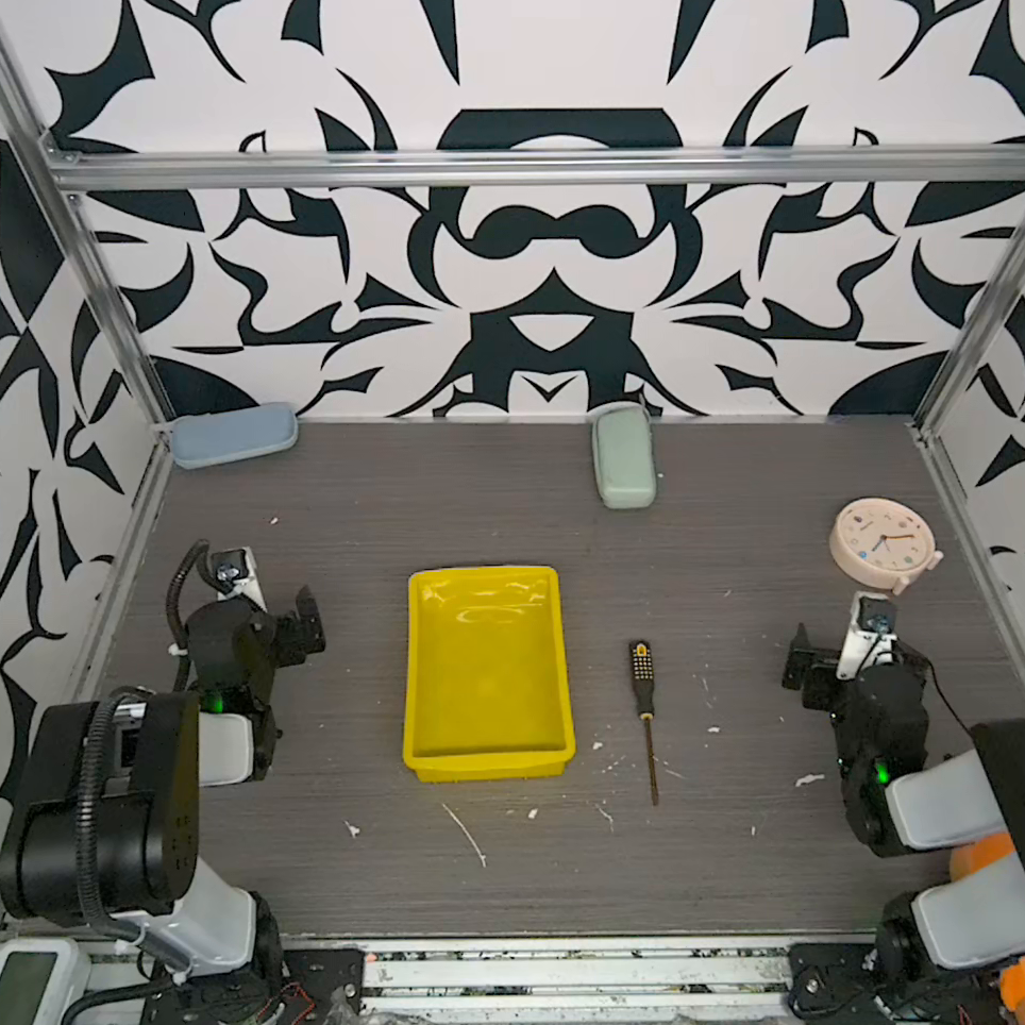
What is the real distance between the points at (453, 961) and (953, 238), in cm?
104.2
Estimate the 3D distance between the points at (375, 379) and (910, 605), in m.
0.814
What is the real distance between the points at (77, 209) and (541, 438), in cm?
67.9
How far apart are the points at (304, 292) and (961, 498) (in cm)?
100.2
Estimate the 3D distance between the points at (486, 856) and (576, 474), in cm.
56.0
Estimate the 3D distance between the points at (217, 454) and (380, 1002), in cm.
76.0
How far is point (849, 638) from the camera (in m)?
0.825
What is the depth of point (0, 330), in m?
0.898
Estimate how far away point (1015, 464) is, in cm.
107.9
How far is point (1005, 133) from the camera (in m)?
0.946
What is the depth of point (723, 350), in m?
1.182
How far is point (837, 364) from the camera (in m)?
1.205
